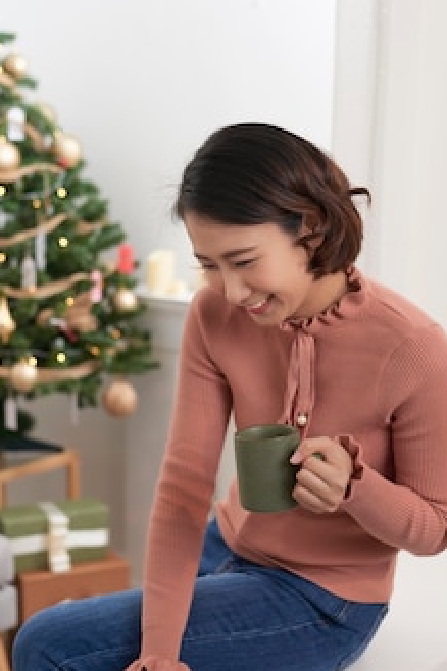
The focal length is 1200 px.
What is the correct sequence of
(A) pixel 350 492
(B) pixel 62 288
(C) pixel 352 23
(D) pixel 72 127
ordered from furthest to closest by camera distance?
1. (D) pixel 72 127
2. (B) pixel 62 288
3. (C) pixel 352 23
4. (A) pixel 350 492

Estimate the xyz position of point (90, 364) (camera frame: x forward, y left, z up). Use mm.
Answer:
(3640, 404, -87)

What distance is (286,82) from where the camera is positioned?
3.35m

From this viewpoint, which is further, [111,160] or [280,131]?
[111,160]

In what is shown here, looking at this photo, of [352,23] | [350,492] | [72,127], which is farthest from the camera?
[72,127]

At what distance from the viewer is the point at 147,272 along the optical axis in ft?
12.6

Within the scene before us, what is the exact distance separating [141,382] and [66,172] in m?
0.77

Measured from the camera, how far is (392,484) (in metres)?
1.38

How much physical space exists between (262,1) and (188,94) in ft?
1.40

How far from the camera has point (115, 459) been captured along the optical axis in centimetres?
420

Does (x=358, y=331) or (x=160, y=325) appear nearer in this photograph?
(x=358, y=331)

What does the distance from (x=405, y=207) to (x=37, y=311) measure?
1.95 m

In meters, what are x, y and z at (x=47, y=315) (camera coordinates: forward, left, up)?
(3.57, 0.52, 0.06)

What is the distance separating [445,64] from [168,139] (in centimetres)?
199

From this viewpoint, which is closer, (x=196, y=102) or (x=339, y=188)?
(x=339, y=188)

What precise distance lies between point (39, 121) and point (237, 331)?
2305 mm

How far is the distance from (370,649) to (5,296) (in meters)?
2.15

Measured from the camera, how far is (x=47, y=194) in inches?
143

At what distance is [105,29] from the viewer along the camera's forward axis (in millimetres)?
4000

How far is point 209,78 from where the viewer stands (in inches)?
142

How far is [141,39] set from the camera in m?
3.86

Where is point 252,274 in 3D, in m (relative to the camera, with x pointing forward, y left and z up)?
(1.30, -0.03, 0.07)

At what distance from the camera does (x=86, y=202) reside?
12.3ft
